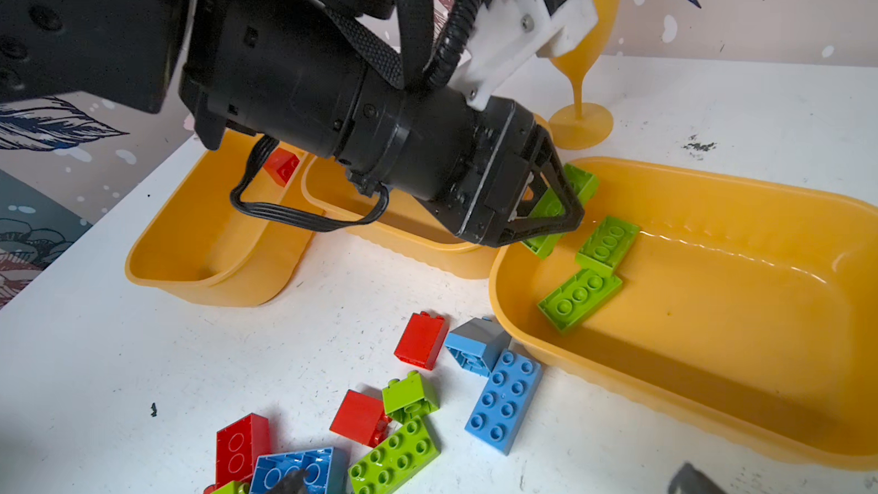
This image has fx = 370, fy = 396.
Operator: Suppose a coordinate system puts the small red lego located at x=361, y=419 at a higher x than the small green brick located at x=571, y=304. Toward which image side, right or left, does x increase?
Robot: left
Operator: Would a robot that believes the small green brick located at x=571, y=304 is further left than the small red lego located at x=361, y=419 in this view be mistaken?
Robot: yes
Operator: Which of the small red lego located at x=361, y=419 or the small green brick located at x=571, y=304 has the larger y coordinate if y increases downward in the image?
Robot: the small red lego
